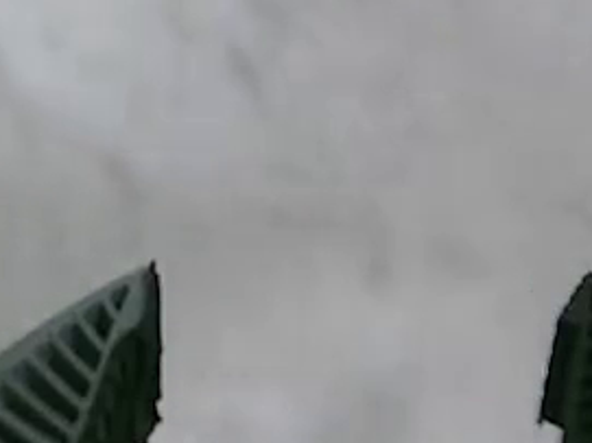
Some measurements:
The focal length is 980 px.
(1) I need to know if the point at column 232, row 389 is closer than 30 centimetres to the camera.
Solution: yes
(2) I need to know if the point at column 403, row 280 is closer than 21 centimetres to the camera.
Solution: yes
(3) I need to know if the point at column 86, row 171 is closer than 39 centimetres to the camera.
Solution: yes
